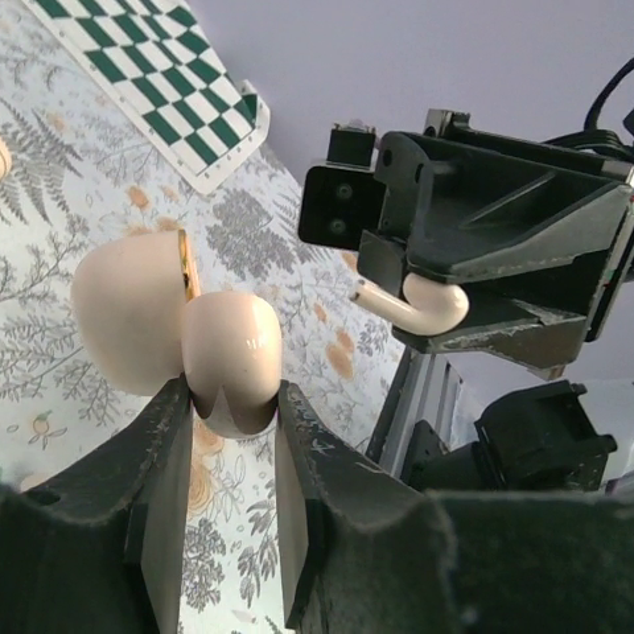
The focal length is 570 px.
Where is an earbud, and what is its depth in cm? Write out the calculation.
Pixel: (436, 307)
Endpoints: (355, 288), (463, 317)
Apparent size = √((463 − 355)² + (317 − 288)²) = 112 px
Real size ≈ 3.0 cm
Depth = focal length × real size / apparent size = 570 × 3.0 / 112 = 15.3 cm
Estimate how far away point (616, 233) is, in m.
0.180
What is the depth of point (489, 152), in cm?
20.8
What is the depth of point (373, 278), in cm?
25.2
